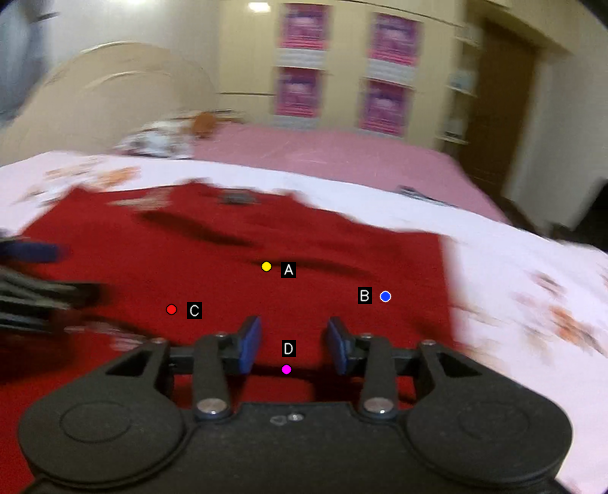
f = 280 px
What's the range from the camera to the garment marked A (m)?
0.207 meters.
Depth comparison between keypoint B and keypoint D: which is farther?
Keypoint B.
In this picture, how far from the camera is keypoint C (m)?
0.165 meters.
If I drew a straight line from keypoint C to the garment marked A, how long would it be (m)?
0.076 meters.
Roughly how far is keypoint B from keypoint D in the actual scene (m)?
0.088 meters.
